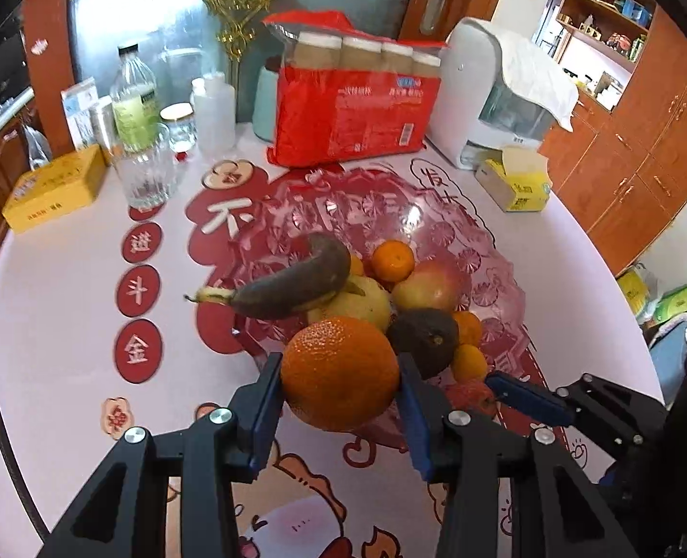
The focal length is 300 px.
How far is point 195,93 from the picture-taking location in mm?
319

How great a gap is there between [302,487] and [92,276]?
31.0 centimetres

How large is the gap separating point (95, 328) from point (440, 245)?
0.39 metres

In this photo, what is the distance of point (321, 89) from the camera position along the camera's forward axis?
31.5 cm

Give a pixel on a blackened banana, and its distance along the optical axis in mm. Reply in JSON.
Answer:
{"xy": [284, 283], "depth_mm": 189}

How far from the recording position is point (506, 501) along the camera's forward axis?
201mm

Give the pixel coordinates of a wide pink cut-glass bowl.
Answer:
[491, 249]

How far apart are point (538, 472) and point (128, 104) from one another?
1.671 feet

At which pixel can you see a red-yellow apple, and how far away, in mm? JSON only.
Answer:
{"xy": [426, 285], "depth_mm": 253}

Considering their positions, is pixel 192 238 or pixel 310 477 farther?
pixel 192 238

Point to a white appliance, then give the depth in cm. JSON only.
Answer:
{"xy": [486, 100], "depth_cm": 37.7}

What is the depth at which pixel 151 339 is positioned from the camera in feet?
0.76

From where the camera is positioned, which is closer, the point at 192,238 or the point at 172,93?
the point at 192,238

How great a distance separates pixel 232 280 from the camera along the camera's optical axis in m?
0.21

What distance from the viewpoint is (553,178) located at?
1584 millimetres

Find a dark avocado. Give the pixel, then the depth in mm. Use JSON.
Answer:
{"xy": [426, 341], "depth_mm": 192}

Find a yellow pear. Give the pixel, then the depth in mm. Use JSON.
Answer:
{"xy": [361, 299], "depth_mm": 222}

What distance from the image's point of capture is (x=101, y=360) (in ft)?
0.67

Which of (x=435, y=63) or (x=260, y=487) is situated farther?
(x=435, y=63)

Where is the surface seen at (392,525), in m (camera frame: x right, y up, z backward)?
(0.043, -0.205, -0.182)

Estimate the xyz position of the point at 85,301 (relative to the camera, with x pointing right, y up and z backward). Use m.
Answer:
(-0.280, -0.022, -0.230)

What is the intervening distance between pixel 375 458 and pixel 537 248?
435 millimetres

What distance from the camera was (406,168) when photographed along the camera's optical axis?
473 millimetres
